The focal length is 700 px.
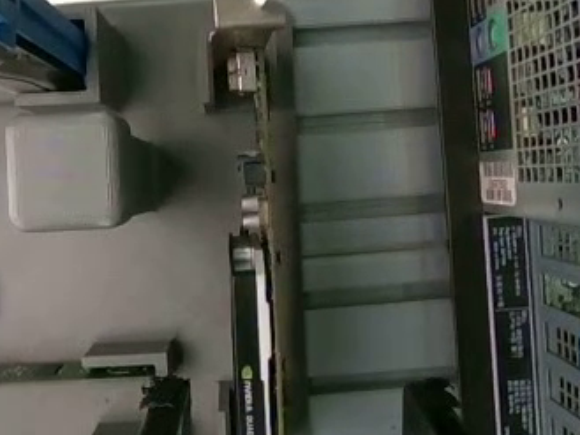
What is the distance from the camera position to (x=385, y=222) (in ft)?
1.045

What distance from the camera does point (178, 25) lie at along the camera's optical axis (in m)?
0.306

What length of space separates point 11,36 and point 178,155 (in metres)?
0.127

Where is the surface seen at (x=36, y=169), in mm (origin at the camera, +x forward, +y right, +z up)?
(165, -62, 12)

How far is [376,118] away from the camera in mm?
315

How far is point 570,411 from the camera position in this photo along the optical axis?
0.927ft

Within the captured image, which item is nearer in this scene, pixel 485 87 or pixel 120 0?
pixel 485 87

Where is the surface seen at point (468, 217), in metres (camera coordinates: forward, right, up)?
(0.303, 0.076, 0.000)

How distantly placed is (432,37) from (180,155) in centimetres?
12.1

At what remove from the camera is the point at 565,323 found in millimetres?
279

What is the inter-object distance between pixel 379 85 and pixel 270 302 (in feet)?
0.417

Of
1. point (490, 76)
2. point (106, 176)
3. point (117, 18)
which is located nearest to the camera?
point (106, 176)

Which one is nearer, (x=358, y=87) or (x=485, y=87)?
(x=485, y=87)

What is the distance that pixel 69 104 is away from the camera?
265mm

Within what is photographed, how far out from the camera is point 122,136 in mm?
174

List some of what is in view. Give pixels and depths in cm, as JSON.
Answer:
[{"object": "gpu", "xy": [256, 291], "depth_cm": 23.5}]

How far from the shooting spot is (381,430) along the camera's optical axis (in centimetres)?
32.4

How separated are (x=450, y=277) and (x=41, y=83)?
0.615 feet
